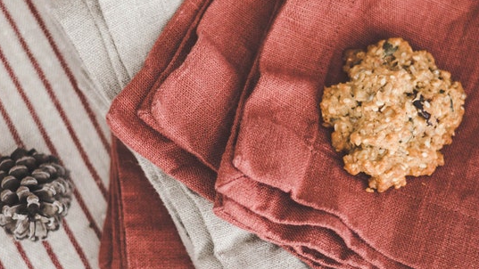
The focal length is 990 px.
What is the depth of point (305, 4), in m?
0.376
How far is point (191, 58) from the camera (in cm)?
37.4
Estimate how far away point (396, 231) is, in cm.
37.4
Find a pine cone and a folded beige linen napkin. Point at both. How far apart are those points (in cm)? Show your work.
Pine cone: at (29, 193), depth ≈ 41.4 cm
Folded beige linen napkin: at (119, 46), depth ≈ 38.8 cm
Offset in the image plane ≈ 7.1 cm
Depth offset = 41.4 - 38.8 = 2.6 cm
Straight-line distance = sqrt(offset in the image plane^2 + depth offset^2) = sqrt(7.1^2 + 2.6^2) = 7.6 cm
